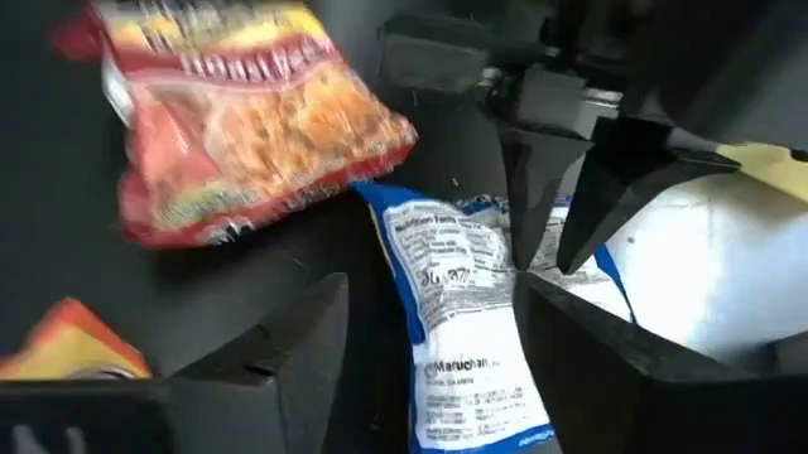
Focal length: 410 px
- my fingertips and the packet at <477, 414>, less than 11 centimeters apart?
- Yes.
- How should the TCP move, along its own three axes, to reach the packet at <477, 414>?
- 1.6 centimeters to the right, then 5.4 centimeters down, then 1.2 centimeters forward.
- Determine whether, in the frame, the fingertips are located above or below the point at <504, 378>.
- Above.
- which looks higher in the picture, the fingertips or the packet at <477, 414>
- The fingertips.
